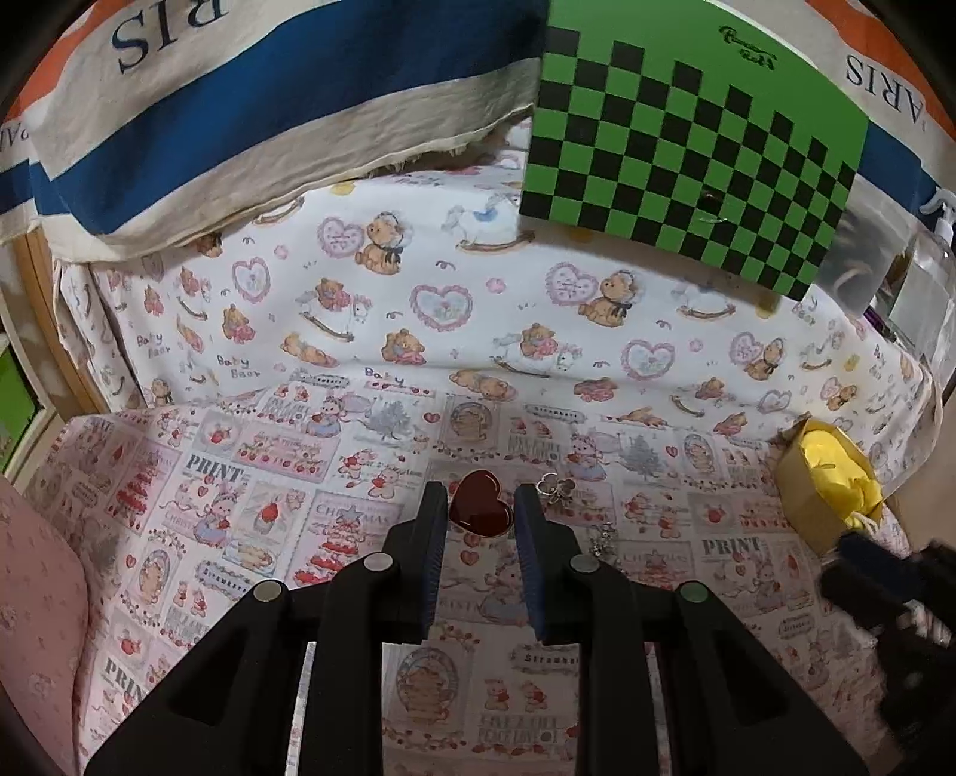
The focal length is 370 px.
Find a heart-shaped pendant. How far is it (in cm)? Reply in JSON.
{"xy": [481, 508], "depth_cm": 12.2}
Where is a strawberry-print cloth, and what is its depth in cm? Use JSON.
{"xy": [251, 478], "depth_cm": 19.4}
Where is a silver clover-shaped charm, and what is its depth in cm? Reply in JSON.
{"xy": [557, 487], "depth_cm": 21.0}
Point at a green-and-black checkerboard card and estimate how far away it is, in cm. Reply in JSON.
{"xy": [688, 150], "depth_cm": 11.0}
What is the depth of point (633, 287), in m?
0.184
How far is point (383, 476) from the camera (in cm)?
20.4
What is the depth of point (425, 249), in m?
0.185
